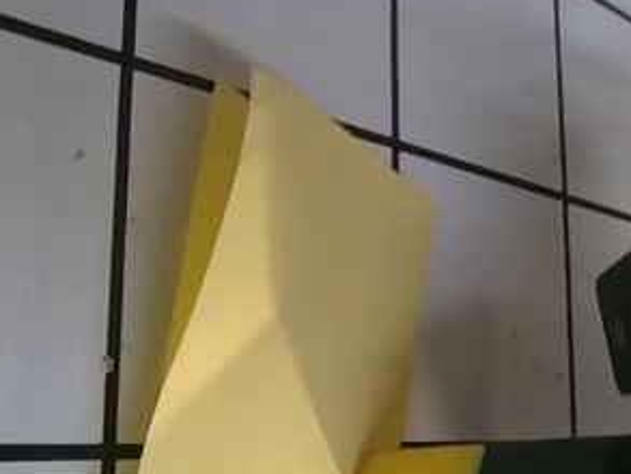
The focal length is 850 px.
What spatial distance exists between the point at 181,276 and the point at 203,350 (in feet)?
0.068

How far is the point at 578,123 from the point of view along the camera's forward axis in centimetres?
36.7

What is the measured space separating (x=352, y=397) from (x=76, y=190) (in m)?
0.101

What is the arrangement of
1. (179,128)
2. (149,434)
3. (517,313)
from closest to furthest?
(149,434) → (179,128) → (517,313)

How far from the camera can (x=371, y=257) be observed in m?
0.268

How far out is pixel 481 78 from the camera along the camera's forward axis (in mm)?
326

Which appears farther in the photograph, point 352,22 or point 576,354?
point 576,354

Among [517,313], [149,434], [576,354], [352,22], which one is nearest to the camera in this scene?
[149,434]

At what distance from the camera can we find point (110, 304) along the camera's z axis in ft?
0.689

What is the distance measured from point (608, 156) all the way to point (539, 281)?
3.32 inches

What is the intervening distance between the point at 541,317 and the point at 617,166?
96 millimetres

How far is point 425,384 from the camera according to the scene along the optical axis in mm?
279

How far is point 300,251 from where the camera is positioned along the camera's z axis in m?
0.247

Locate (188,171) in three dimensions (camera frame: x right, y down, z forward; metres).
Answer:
(-0.034, -0.017, 0.232)

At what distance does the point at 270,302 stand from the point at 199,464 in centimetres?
4.9

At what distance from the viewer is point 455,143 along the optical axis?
1.014 feet

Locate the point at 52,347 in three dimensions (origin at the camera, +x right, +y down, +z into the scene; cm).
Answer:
(-6.1, 2.6, 19.8)

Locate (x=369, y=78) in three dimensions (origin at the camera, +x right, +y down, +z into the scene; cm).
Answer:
(1.8, -5.2, 28.5)

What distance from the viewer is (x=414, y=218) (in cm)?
28.5

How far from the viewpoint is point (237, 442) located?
220 mm

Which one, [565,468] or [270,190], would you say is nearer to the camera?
[565,468]

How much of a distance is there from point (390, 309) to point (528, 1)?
0.160 m

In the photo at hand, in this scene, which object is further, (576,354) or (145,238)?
(576,354)
